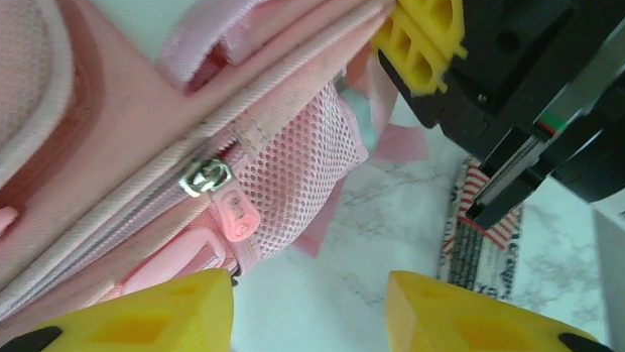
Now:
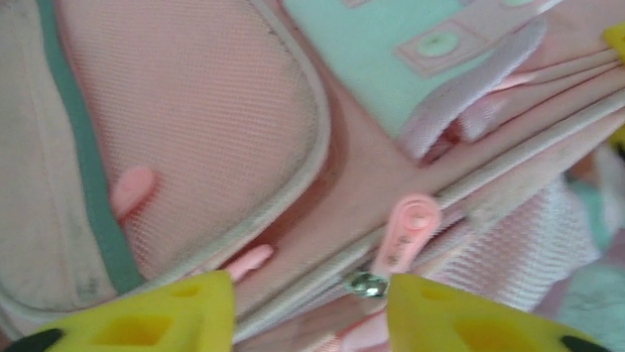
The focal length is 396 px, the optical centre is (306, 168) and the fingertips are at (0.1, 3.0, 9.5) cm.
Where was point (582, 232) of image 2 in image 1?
[352, 137]
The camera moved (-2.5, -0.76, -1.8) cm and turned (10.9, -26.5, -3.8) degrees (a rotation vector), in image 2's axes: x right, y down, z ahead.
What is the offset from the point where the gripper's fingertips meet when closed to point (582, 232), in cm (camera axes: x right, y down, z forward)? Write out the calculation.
Same point in image 1: (352, 137)
Lens distortion: too large to triangulate
Depth ≈ 16.3 cm
Right of the camera ≈ 11.5 cm
Down from the camera ≈ 2.7 cm
From the fingertips = (right, down, depth) - fingertips = (11.5, 2.7, 16.3) - (0.1, 3.0, 9.5) = (11.4, -0.3, 6.8) cm
Between the fingers? no
